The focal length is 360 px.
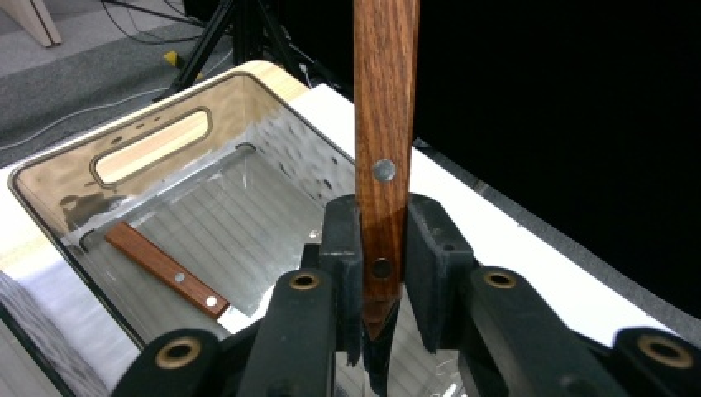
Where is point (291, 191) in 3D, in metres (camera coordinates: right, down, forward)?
(-0.049, -0.006, 0.301)

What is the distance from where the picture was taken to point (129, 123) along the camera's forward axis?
217mm

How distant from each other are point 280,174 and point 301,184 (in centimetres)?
2.4

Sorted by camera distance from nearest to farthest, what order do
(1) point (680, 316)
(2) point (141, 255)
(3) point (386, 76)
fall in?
(3) point (386, 76) < (2) point (141, 255) < (1) point (680, 316)

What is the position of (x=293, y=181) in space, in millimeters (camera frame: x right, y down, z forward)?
(-48, -15, 303)

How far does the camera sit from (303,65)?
4.641ft

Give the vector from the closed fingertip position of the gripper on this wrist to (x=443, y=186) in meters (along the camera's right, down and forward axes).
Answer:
(0.079, -0.019, 0.228)

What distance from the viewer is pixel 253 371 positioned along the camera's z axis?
0.048 m

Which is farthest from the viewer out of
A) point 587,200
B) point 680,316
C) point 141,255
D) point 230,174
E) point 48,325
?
point 680,316

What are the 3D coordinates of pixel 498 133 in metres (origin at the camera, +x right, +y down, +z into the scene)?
(0.344, -0.153, 0.833)

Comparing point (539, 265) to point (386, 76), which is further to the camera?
point (539, 265)

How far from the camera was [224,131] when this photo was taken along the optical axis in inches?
11.42

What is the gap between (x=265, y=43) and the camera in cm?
132.0

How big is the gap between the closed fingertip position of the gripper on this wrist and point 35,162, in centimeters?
19.5

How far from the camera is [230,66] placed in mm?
1417

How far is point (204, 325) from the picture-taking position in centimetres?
23.1

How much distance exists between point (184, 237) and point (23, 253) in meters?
0.097

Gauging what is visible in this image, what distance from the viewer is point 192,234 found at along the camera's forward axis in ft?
0.862

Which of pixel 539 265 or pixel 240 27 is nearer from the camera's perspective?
pixel 539 265

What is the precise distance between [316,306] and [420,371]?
21.0cm

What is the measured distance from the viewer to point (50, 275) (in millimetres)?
229

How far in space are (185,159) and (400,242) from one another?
0.235m

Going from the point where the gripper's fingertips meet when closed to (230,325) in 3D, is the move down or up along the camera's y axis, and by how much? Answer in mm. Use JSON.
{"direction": "down", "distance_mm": 75}

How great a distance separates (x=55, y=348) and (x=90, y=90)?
51.72 inches

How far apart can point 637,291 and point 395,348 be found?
1288 mm

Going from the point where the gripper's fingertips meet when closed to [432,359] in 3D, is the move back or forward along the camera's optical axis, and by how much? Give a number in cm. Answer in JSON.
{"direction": "forward", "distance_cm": 13.2}

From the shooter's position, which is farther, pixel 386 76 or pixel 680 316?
pixel 680 316
